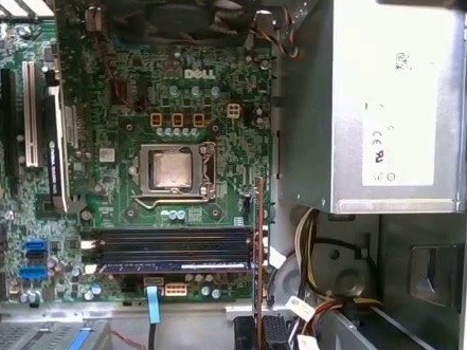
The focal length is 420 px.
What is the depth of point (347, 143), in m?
0.24
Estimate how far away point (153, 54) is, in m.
0.36
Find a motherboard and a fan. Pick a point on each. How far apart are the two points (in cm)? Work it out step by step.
Motherboard: pixel (131, 149), depth ~ 36.6 cm
Fan: pixel (162, 1), depth ~ 23.8 cm
Gap in the image plane ~ 7.9 cm
Depth gap = 36.6 - 23.8 = 12.8 cm
Straight-line distance = sqrt(gap in the image plane**2 + depth gap**2) = sqrt(7.9**2 + 12.8**2) = 15.0 cm
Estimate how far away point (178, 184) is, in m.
0.37
